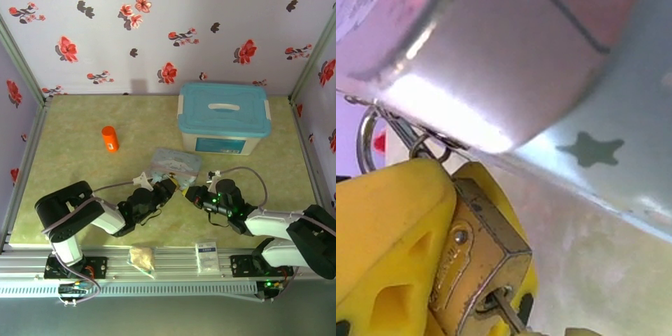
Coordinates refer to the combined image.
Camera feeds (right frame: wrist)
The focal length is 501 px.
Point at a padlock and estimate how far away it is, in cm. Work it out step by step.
Location: (469, 264)
Edge pixels: (439, 259), (526, 274)
Size in pixels = sqrt((526 - 439)**2 + (274 - 259)**2) = 88 px
Actual size ~ 1.9 cm
Distance from the camera = focal length * actual size / size in pixels = 501 * 1.9 / 88 = 10.8 cm
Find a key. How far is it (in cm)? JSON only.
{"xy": [504, 303], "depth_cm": 11.3}
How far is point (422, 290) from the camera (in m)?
0.110
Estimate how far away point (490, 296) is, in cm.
11.1
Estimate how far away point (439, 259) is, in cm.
11.2
